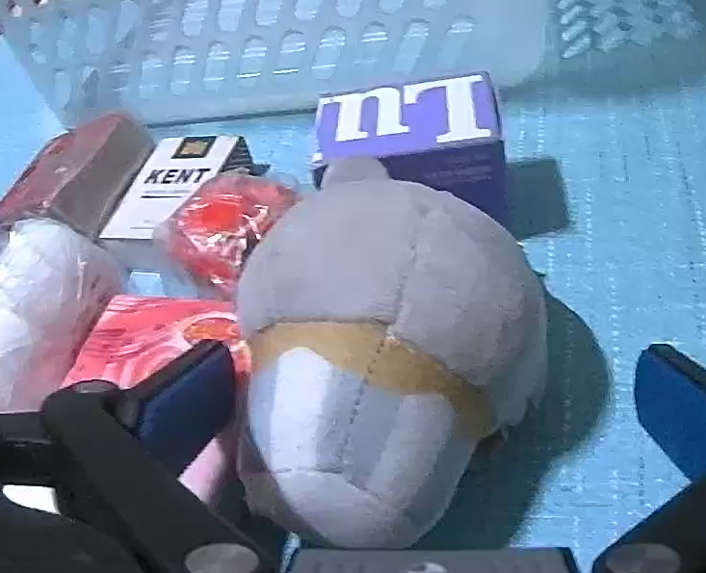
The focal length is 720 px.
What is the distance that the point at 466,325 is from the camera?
0.445 feet

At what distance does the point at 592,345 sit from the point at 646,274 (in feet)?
0.098

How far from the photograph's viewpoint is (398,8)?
0.244 metres

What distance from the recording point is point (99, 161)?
0.246m

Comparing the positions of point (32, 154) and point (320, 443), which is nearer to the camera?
point (320, 443)

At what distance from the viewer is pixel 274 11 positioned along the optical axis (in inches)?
9.97

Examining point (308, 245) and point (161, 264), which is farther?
point (161, 264)

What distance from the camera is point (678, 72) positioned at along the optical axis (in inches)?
10.06

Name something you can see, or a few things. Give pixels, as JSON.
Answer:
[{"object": "tan band", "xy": [389, 356]}]

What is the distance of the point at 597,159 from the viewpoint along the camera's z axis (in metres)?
0.230

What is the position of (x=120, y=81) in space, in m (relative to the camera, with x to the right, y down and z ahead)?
(-0.103, -0.086, 0.292)

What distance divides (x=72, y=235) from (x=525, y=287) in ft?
0.418

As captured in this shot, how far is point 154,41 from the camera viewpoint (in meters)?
0.273

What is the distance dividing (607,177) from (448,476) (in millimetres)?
131

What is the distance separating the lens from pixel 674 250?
0.195 meters

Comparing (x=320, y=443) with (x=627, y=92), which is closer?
(x=320, y=443)

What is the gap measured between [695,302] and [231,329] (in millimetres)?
123

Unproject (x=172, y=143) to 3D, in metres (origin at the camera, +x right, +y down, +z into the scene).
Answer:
(-0.070, -0.053, 0.266)
